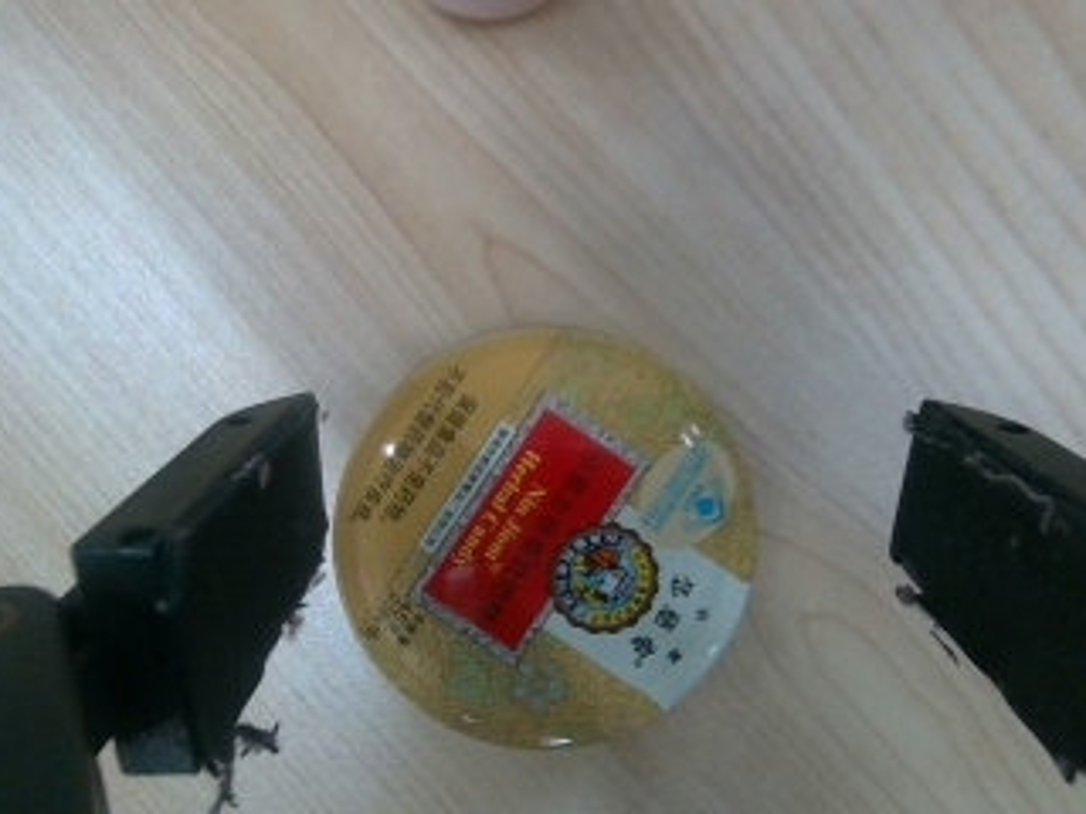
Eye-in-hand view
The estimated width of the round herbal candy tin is 6.9 centimetres.
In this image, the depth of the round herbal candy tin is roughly 12.0 centimetres.
